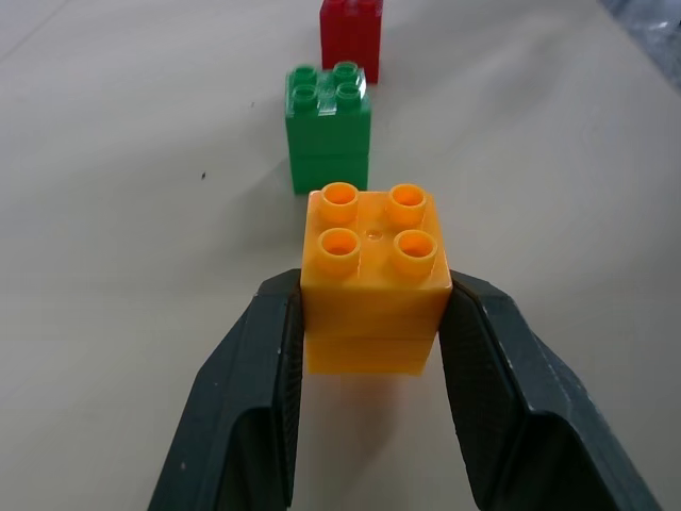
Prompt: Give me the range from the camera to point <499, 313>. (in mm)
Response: 73 mm

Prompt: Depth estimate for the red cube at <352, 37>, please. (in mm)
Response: 210 mm

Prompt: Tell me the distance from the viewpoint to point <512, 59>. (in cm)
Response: 23.7 cm

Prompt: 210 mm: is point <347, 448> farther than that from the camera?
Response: No

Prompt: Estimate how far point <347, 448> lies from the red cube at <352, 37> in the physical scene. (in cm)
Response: 19.2 cm

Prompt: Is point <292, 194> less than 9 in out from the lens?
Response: Yes

